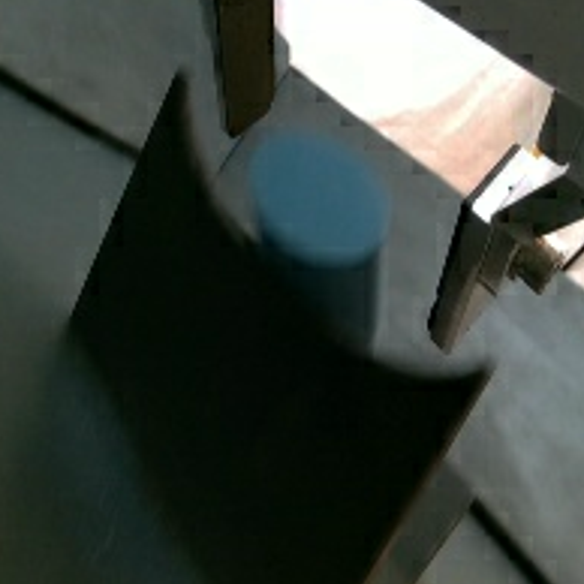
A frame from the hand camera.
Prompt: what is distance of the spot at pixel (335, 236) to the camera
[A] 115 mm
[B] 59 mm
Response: A

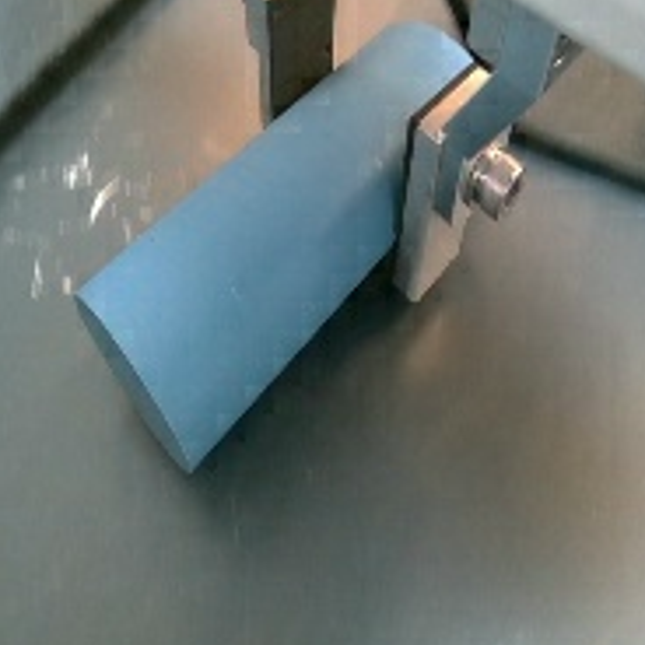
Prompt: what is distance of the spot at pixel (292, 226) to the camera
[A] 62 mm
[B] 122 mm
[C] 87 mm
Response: B

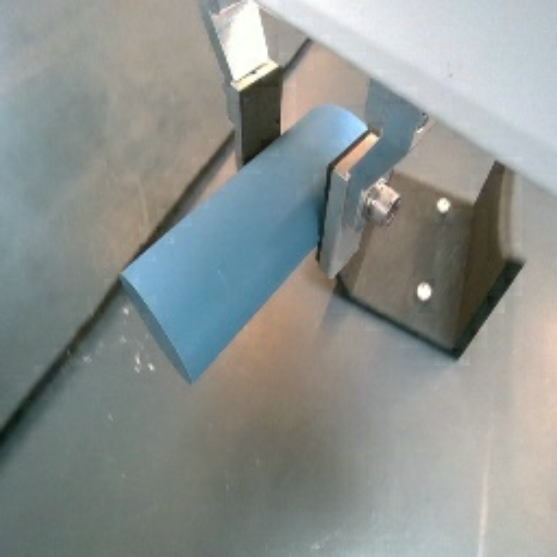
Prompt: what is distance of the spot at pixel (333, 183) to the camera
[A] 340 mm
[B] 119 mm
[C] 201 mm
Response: B

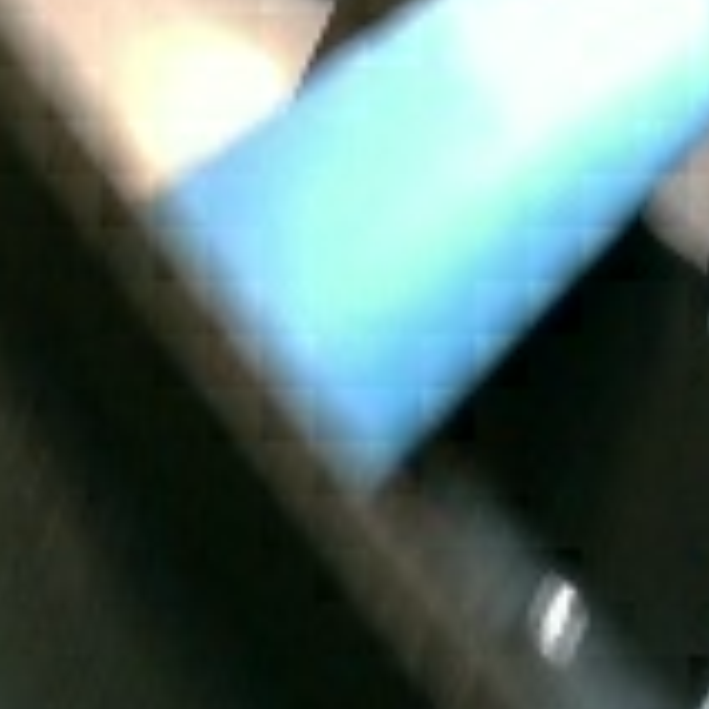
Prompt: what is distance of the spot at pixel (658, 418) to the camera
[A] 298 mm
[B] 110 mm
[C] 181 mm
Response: C

